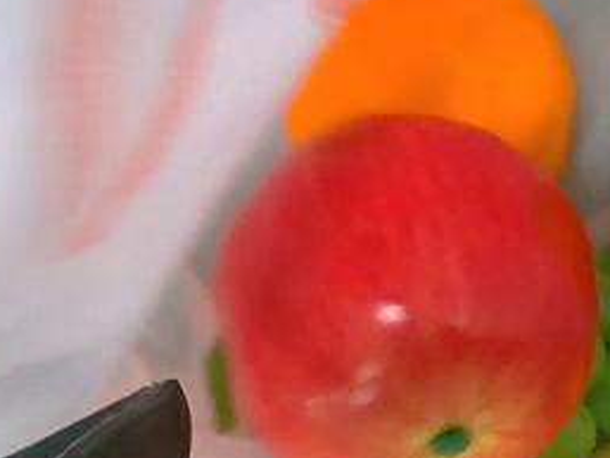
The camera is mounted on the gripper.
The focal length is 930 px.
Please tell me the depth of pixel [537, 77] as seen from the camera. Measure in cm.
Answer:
About 21.8 cm.
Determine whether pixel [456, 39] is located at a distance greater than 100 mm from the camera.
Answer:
Yes.
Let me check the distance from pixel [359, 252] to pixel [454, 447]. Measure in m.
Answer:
About 0.040 m.
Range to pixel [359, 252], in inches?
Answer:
About 6.5 in.
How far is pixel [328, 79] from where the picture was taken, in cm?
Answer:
About 22.9 cm.
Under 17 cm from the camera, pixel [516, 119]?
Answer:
No.
